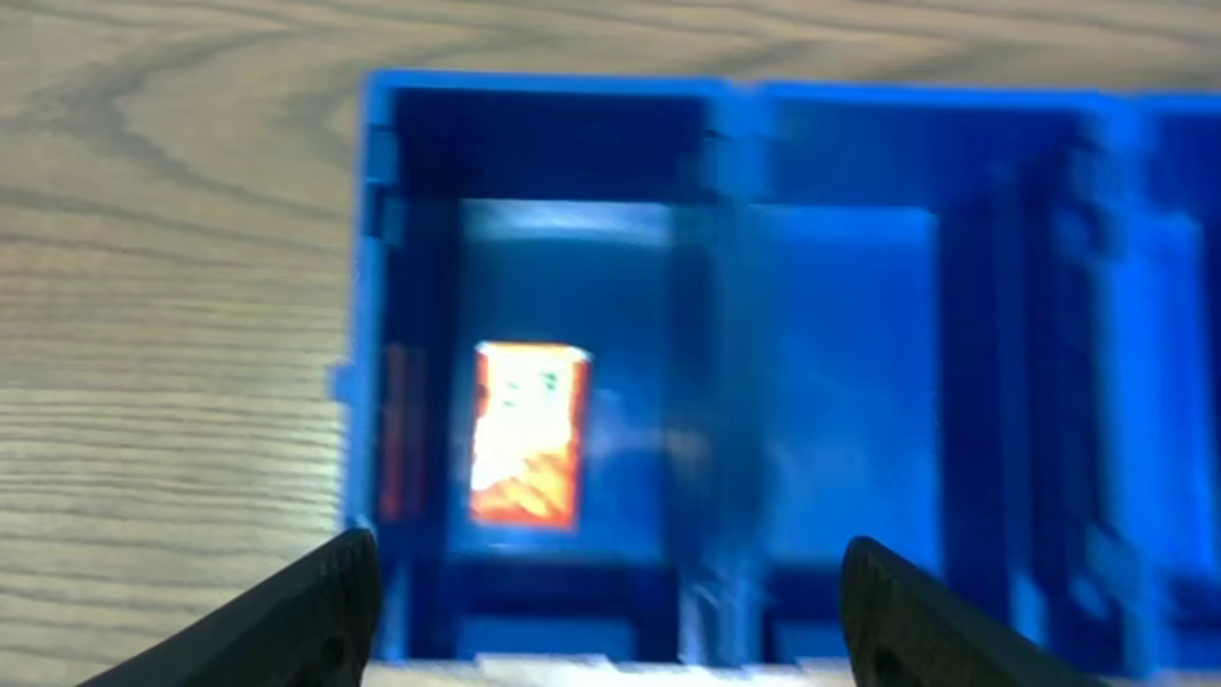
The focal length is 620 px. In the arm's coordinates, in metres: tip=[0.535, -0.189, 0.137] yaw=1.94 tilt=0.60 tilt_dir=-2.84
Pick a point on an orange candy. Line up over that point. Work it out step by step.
Orange candy: pixel (527, 434)
Spot straight below the gripper: (586, 488)
Error right in the picture ≈ -0.023 m
Error up in the picture ≈ 0.019 m
Picture right, in the arm's axes = (cos(yaw), sin(yaw)) = (cos(1.94), sin(1.94)) = (-0.361, 0.933)
Picture up, in the arm's axes = (-sin(yaw), cos(yaw)) = (-0.933, -0.361)
Move = error right × picture right + error up × picture up = -0.023 × (-0.361, 0.933) + 0.019 × (-0.933, -0.361) = (-0.009, -0.028) m
Target = tip + move = (0.535, -0.189) + (-0.009, -0.028) = (0.526, -0.217) m
Length of the move = √((-0.009)² + (-0.028)²) = 0.029 m
Already lined up (within 0.02 m)? 0.029 ≥ 0.02, so no
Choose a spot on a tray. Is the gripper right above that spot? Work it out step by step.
Tray: pixel (556, 105)
Spot straight below the gripper: (586, 488)
Error right in the picture ≈ -0.015 m
Error up in the picture ≈ 0.113 m
Picture right, in the arm's axes = (cos(yaw), sin(yaw)) = (cos(1.94), sin(1.94)) = (-0.361, 0.933)
Picture up, in the arm's axes = (-sin(yaw), cos(yaw)) = (-0.933, -0.361)
Move = error right × picture right + error up × picture up = -0.015 × (-0.361, 0.933) + 0.113 × (-0.933, -0.361) = (-0.100, -0.055) m
Target = tip + move = (0.535, -0.189) + (-0.100, -0.055) = (0.435, -0.244) m
Length of the move = √((-0.100)² + (-0.055)²) = 0.114 m
Lined up (within 0.02 m)? 0.114 ≥ 0.02, so no
